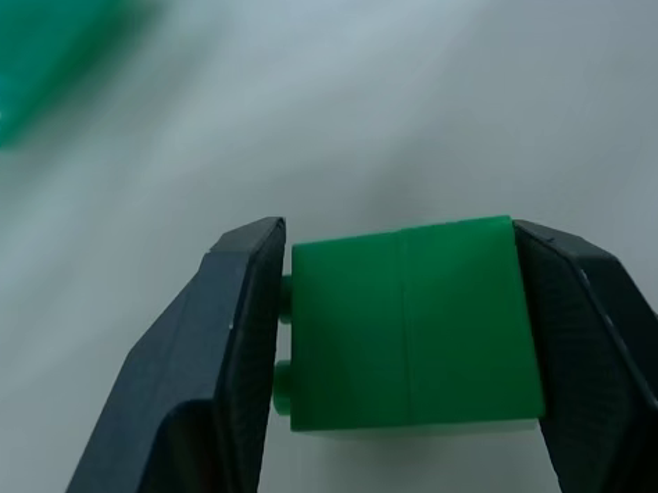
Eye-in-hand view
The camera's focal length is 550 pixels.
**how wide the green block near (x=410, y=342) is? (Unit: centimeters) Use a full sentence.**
To fit around the green block near (x=410, y=342), the fingers should spread 3.7 cm.

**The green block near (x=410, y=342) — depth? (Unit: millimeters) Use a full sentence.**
The camera sees the green block near (x=410, y=342) at a depth of 83 mm.

